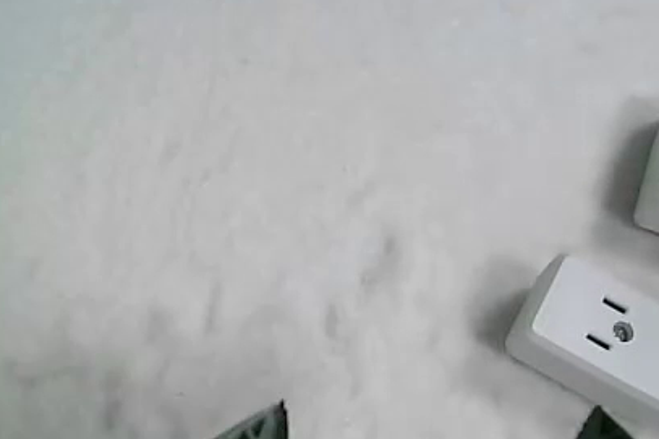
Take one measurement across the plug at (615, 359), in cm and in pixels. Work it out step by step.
Real span ≈ 3.2 cm
Opposite edges: (593, 400), (650, 300)
Span in the image = √((650 - 593)² + (400 - 300)²) = 115 px
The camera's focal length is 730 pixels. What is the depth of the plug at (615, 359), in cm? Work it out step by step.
Distance = focal length × real span / span in the image = 730 × 3.2 / 115 = 20.3 cm
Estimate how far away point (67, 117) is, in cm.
24.8
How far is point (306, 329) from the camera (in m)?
0.220
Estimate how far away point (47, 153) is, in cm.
24.2
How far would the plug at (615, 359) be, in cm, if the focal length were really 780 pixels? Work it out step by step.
Distance = focal length × real span / span in the image = 780 × 3.2 / 115 = 21.7 cm
